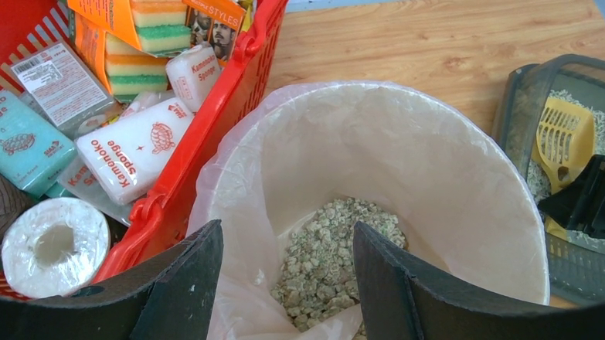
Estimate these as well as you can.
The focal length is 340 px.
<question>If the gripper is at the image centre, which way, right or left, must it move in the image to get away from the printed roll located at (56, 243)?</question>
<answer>right</answer>
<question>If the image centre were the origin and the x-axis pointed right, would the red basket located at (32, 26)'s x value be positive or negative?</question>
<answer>negative</answer>
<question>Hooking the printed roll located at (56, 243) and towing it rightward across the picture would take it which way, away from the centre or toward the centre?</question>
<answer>toward the centre</answer>
